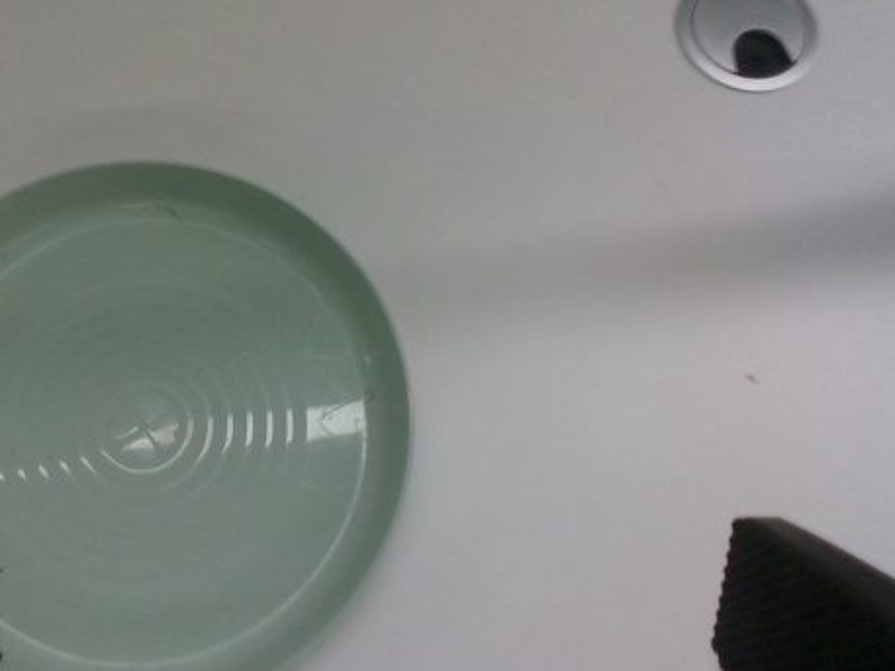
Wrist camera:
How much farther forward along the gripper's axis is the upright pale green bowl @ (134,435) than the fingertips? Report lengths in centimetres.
18.6cm
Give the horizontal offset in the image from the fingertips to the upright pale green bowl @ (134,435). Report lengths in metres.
0.076m to the left
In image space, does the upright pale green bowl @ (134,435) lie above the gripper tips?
yes
